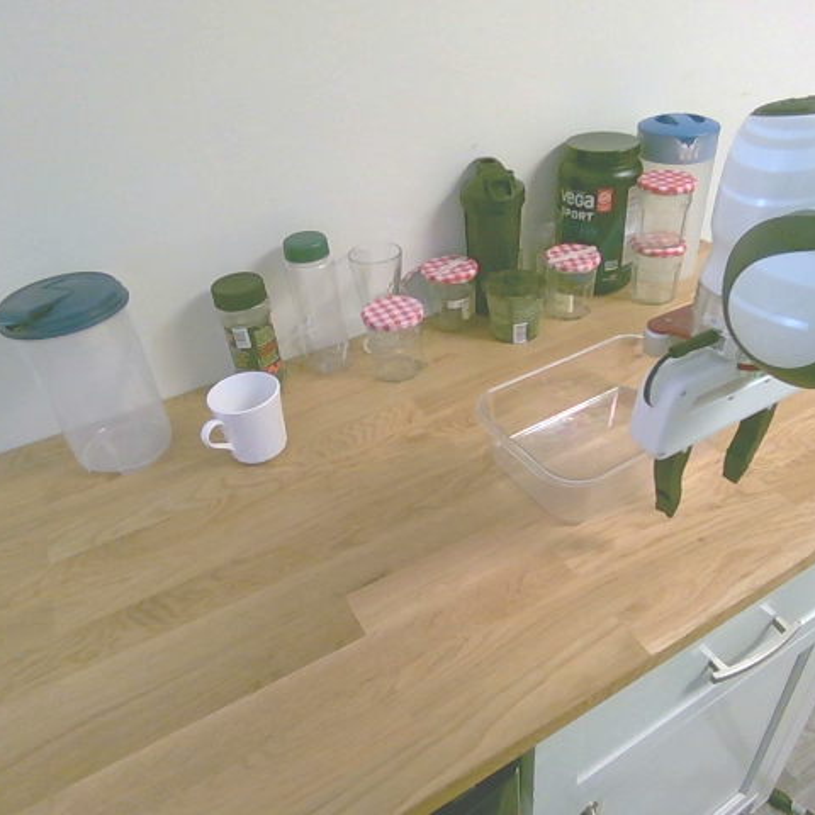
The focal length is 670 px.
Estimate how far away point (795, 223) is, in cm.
35.9
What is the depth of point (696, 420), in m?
0.534
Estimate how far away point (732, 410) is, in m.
0.555
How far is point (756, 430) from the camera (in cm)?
61.0
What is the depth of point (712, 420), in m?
0.546
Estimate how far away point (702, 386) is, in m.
0.512
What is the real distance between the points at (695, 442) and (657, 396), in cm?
8.2
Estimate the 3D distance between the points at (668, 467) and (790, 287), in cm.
25.7
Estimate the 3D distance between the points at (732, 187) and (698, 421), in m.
0.181
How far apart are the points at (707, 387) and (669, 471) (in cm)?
9.5
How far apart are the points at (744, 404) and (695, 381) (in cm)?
8.6
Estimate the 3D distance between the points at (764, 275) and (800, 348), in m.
0.044
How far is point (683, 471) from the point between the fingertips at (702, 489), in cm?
7.6
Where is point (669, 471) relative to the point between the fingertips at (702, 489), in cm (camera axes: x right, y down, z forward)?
-5.0, -2.3, -5.4
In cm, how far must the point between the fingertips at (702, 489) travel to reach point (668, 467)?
7.9
